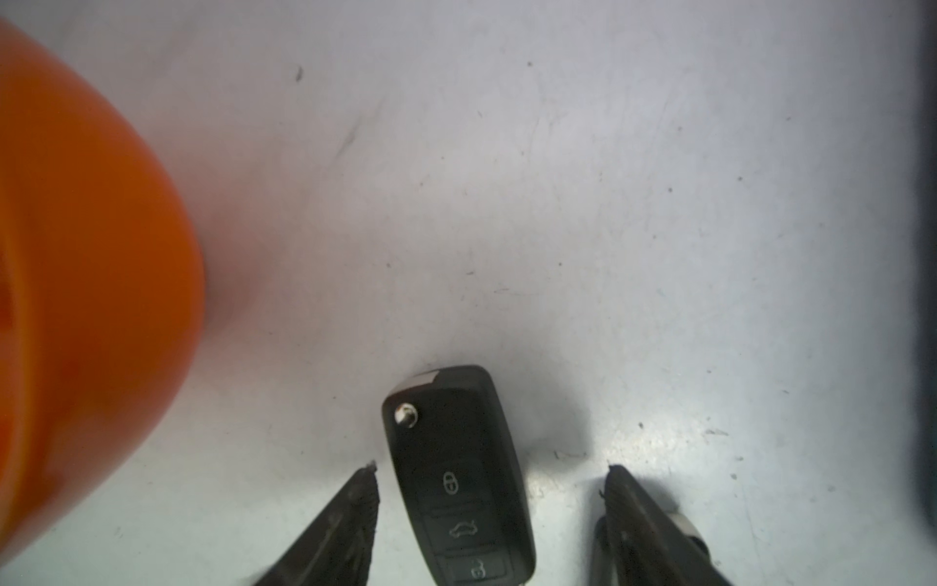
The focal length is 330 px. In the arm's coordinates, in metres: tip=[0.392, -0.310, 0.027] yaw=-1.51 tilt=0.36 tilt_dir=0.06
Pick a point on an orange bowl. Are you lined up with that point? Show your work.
Orange bowl: at (99, 300)
Where the gripper would land: (482, 478)
Error right in the picture ≈ -0.061 m
Error up in the picture ≈ 0.054 m
Picture right, in the arm's axes = (cos(yaw), sin(yaw)) = (cos(-1.51), sin(-1.51)) = (0.061, -0.998)
Picture up, in the arm's axes = (-sin(yaw), cos(yaw)) = (0.998, 0.061)
Move = error right × picture right + error up × picture up = -0.061 × (0.061, -0.998) + 0.054 × (0.998, 0.061) = (0.050, 0.064) m
Target = tip + move = (0.392, -0.310) + (0.050, 0.064) = (0.442, -0.246) m
Length of the move = √(0.050² + 0.064²) = 0.081 m
Lined up (within 0.02 m)? 0.081 ≥ 0.02, so no
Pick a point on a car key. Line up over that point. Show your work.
Car key: at (454, 456)
Where the gripper would land: (482, 478)
Error right in the picture ≈ -0.007 m
Error up in the picture ≈ 0.008 m
Picture right, in the arm's axes = (cos(yaw), sin(yaw)) = (cos(-1.51), sin(-1.51)) = (0.061, -0.998)
Picture up, in the arm's axes = (-sin(yaw), cos(yaw)) = (0.998, 0.061)
Move = error right × picture right + error up × picture up = -0.007 × (0.061, -0.998) + 0.008 × (0.998, 0.061) = (0.008, 0.007) m
Target = tip + move = (0.392, -0.310) + (0.008, 0.007) = (0.400, -0.303) m
Length of the move = √(0.008² + 0.007²) = 0.011 m
Already lined up (within 0.02 m)? 0.011 < 0.02, so yes
